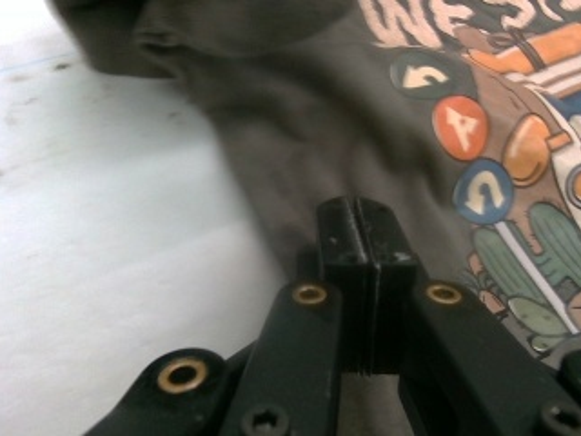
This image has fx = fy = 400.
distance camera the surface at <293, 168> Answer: 103 millimetres
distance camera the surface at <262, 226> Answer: 109 millimetres
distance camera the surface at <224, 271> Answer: 106 millimetres
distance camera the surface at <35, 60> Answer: 129 millimetres
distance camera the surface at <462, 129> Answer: 135 millimetres
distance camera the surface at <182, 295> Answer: 101 millimetres
